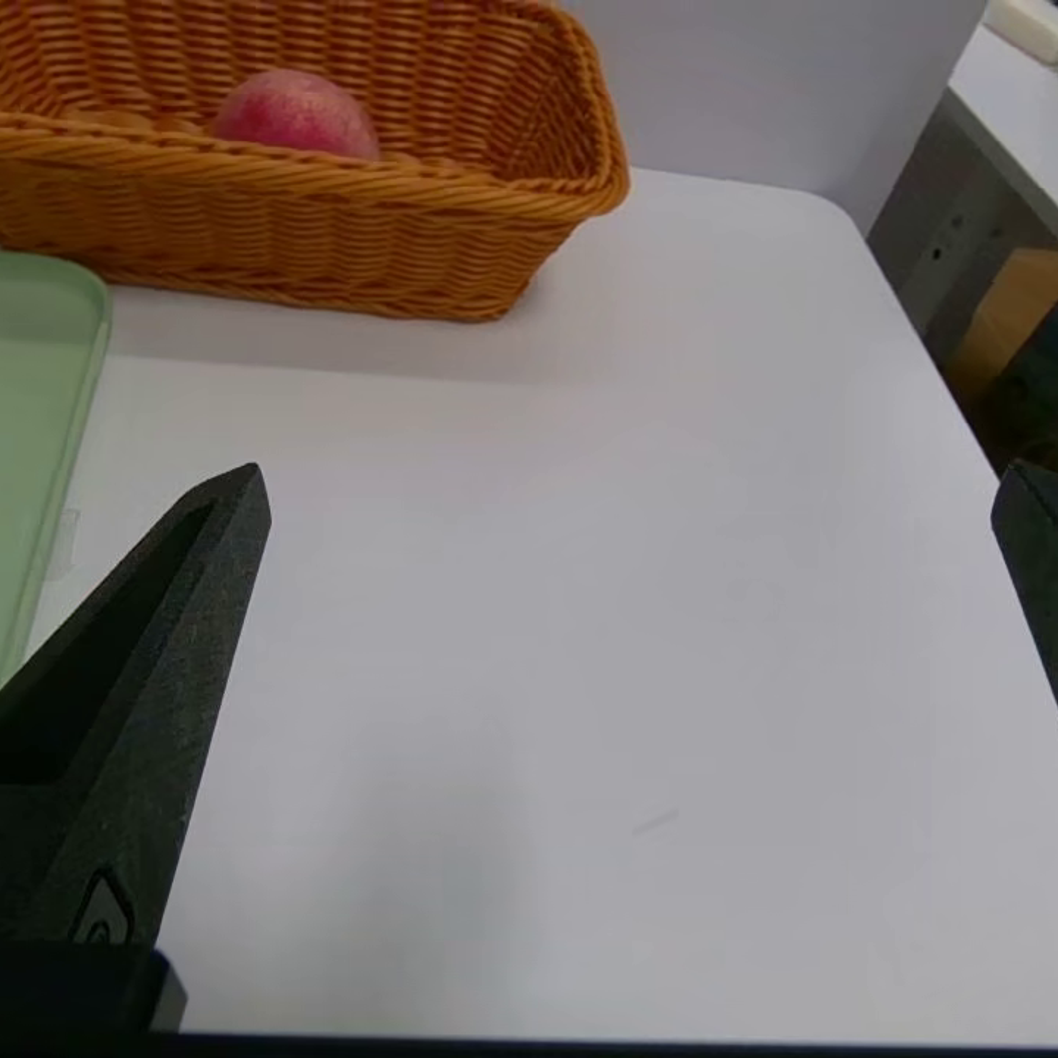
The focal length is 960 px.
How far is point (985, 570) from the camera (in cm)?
40.8
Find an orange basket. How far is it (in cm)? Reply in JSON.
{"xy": [416, 232], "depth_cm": 38.1}
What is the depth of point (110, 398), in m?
0.371
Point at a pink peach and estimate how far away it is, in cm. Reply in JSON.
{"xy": [285, 108], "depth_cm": 38.5}
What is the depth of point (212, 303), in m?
0.418
